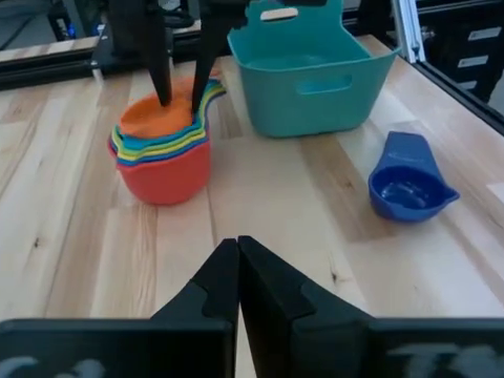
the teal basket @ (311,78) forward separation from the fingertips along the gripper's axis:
202mm
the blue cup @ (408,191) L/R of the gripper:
Right
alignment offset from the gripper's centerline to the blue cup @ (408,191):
Right 144mm; down 31mm
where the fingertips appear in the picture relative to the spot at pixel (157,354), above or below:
Above
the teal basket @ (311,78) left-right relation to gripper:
Right
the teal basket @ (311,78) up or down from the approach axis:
Up
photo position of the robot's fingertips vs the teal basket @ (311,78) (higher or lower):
Lower
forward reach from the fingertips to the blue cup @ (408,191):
144mm
